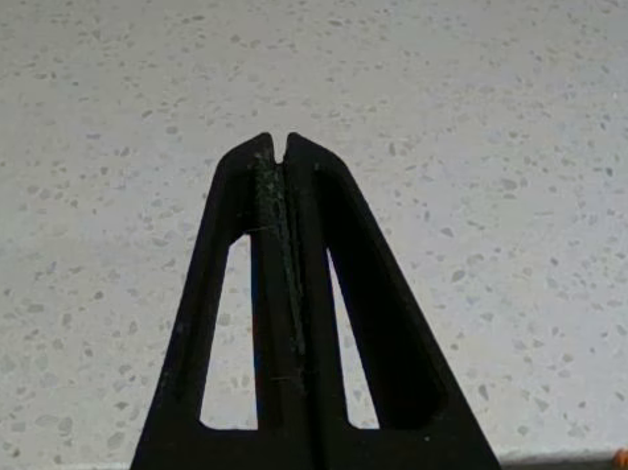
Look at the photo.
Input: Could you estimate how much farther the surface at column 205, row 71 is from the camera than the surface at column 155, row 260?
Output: About 5.6 centimeters.
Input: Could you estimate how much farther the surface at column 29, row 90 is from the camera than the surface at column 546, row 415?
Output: About 5.6 centimeters.
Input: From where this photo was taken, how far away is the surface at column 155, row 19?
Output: The surface at column 155, row 19 sits about 33.2 centimeters away.
